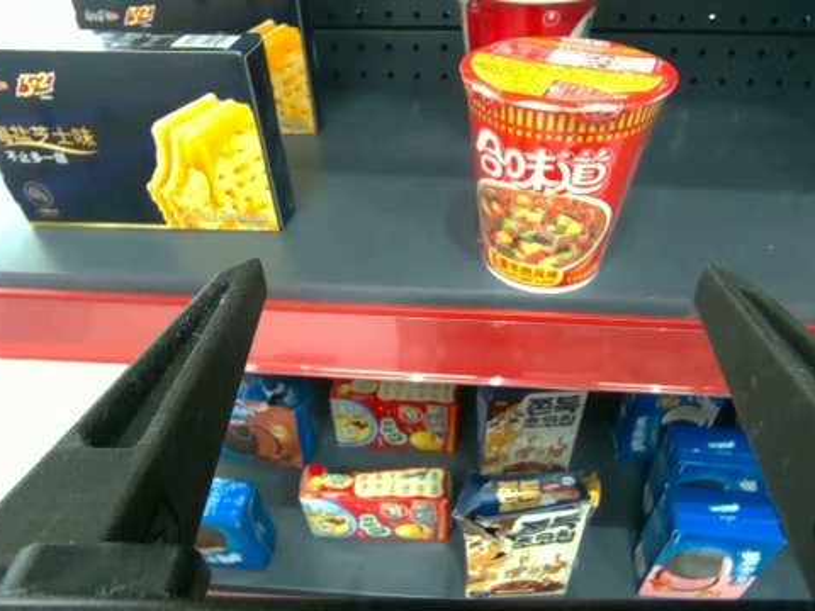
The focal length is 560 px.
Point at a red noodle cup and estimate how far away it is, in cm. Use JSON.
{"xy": [566, 94], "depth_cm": 22.6}
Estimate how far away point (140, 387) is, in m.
0.088
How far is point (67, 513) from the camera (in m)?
0.067
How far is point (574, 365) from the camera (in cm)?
29.1
